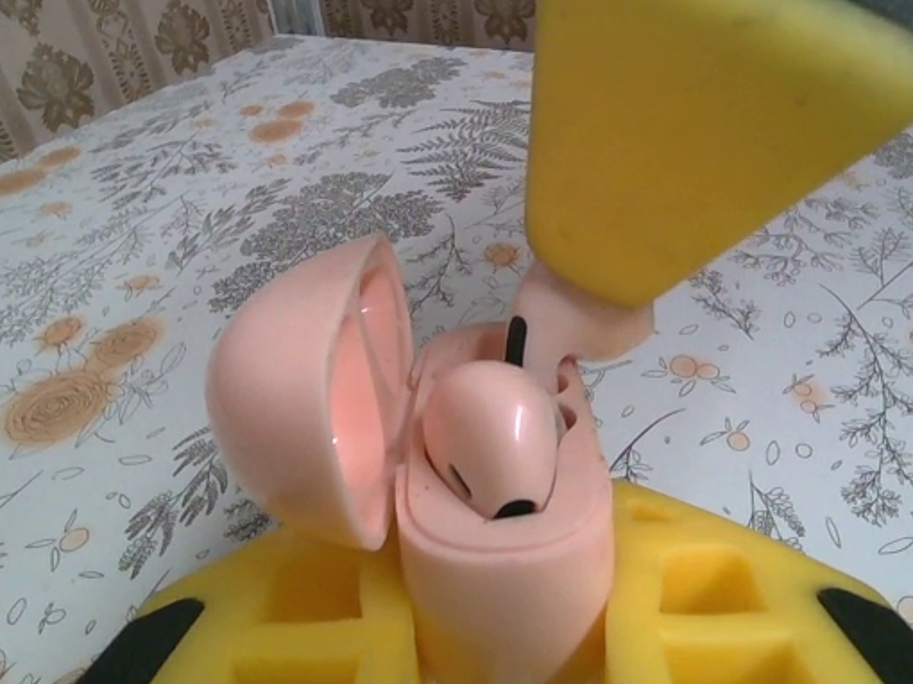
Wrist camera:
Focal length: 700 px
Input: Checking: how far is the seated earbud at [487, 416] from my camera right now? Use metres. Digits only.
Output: 0.06
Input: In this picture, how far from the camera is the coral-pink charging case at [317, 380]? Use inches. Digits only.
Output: 2
